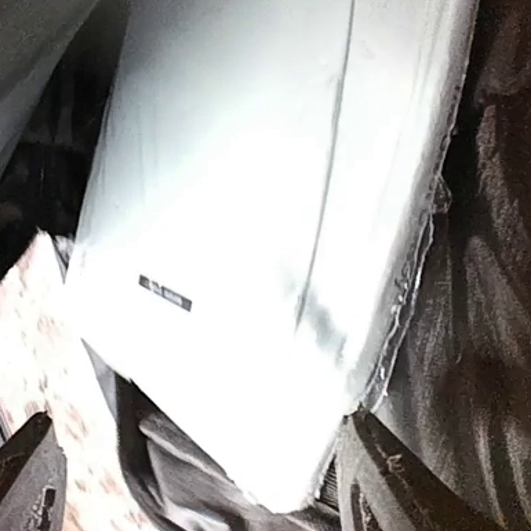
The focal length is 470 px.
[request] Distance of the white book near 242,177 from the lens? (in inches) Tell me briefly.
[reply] Roughly 5 inches.
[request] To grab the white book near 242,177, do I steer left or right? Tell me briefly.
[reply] Right, as far as I can tell.
